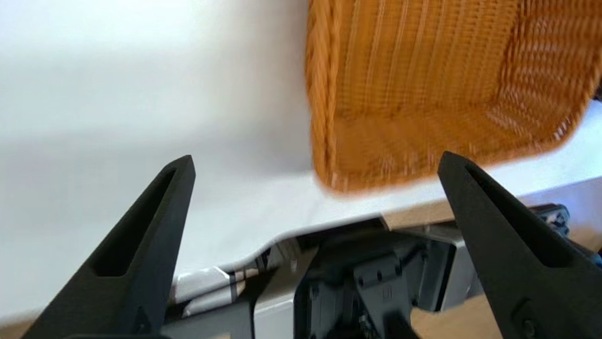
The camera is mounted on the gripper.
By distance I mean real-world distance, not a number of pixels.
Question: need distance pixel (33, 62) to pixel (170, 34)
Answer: 9.1 centimeters

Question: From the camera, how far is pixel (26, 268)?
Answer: 27.3 centimeters

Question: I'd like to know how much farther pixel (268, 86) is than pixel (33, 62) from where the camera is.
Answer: 7.1 centimeters

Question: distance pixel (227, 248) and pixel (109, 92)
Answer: 17.6 centimeters

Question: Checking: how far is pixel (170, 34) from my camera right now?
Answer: 25.7 centimeters

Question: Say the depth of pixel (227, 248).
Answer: 34.4 centimeters

